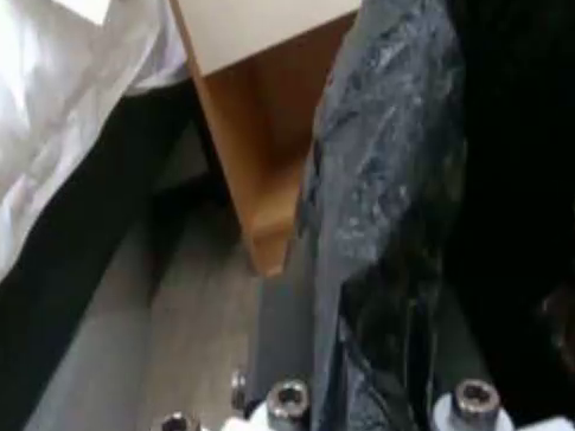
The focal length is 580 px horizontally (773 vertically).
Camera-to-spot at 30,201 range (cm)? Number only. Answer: 54.2
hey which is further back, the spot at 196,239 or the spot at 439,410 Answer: spot at 196,239
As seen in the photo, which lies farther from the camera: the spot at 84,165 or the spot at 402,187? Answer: spot at 84,165
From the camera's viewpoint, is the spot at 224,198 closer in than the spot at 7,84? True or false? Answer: False
